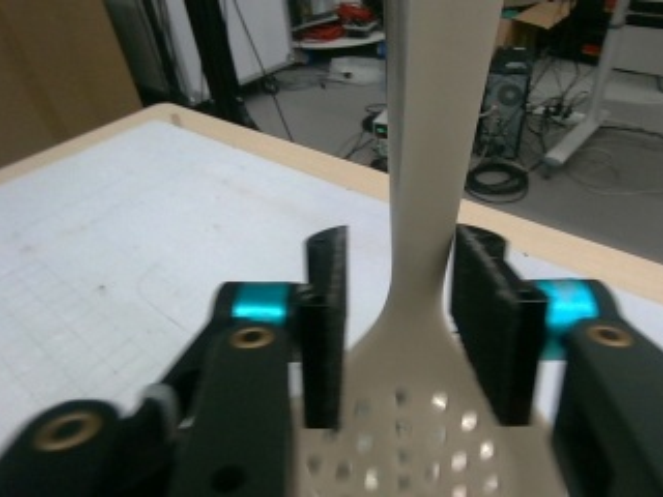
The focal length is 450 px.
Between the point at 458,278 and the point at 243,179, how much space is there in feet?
1.52

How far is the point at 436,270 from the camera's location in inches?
4.36

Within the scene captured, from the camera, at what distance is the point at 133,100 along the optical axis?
192.7 centimetres

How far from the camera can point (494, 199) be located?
1534 millimetres

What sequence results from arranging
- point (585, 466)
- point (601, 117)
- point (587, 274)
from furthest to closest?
1. point (601, 117)
2. point (587, 274)
3. point (585, 466)

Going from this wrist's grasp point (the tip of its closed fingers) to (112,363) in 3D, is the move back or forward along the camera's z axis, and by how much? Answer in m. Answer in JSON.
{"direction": "forward", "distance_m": 0.234}

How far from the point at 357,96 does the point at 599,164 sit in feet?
4.05

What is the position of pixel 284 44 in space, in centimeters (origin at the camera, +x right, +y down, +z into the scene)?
(-25.2, -111.9, 247.4)

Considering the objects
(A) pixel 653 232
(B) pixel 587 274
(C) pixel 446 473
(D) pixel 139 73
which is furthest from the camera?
(D) pixel 139 73

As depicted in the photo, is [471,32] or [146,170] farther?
[146,170]

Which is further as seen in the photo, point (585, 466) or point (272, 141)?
point (272, 141)

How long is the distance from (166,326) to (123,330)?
0.04m

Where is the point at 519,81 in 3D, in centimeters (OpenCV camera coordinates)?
(65.7, -58.4, 153.7)

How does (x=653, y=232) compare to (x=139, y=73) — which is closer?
(x=653, y=232)

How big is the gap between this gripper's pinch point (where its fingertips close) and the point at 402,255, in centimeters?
0.6

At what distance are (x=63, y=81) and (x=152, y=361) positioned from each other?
177.4cm

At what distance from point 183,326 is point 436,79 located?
33.0 centimetres

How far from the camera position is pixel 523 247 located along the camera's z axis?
1.270 feet

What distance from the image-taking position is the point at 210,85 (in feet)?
4.81

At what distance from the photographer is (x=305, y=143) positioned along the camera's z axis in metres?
1.99

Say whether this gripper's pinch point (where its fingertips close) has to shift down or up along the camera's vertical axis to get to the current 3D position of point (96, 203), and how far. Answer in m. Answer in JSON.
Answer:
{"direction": "up", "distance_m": 0.058}

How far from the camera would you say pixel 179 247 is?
0.45 metres

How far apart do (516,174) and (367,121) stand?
783 millimetres

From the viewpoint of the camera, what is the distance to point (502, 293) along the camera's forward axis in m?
0.08

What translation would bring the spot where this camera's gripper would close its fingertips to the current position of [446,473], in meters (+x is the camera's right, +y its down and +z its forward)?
(0.018, 0.056, 0.012)

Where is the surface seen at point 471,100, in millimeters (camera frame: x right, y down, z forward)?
(26, -27, 81)

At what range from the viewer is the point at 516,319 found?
7.3 cm
